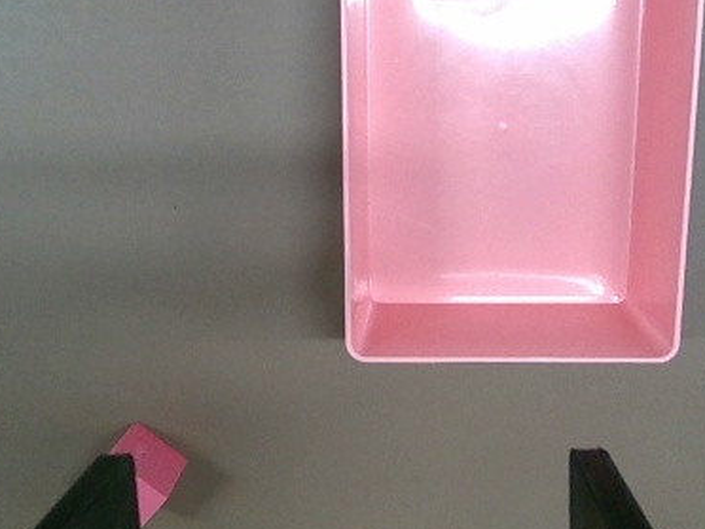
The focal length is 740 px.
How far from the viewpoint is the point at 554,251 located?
60.8 cm

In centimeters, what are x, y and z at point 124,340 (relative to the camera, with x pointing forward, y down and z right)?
(66.7, 6.5, -19.9)

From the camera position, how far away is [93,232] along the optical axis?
64.0cm

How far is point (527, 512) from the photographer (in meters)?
0.682

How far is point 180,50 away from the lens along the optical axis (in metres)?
0.588

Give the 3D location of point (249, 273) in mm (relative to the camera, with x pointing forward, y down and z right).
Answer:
(639, 7, -87)

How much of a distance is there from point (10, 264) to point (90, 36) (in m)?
0.211

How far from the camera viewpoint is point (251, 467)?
2.274 feet

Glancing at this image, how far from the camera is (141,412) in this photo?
68.7 centimetres

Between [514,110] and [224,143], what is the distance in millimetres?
239

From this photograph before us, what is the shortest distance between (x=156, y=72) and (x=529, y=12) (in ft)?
0.997

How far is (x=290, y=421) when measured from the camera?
2.218ft

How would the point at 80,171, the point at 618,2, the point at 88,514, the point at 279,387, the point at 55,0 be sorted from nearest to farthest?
the point at 88,514, the point at 618,2, the point at 55,0, the point at 80,171, the point at 279,387

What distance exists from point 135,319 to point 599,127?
1.402ft

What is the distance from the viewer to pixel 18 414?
0.698m

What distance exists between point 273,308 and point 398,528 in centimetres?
23.9

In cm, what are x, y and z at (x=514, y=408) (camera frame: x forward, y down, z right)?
(65.3, 12.6, 14.4)

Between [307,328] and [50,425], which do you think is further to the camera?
[50,425]

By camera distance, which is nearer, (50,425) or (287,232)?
(287,232)

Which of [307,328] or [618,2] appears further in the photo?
[307,328]

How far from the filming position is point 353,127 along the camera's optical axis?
0.535m

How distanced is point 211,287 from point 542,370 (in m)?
0.296

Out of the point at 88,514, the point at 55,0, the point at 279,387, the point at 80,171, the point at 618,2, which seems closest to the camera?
the point at 88,514
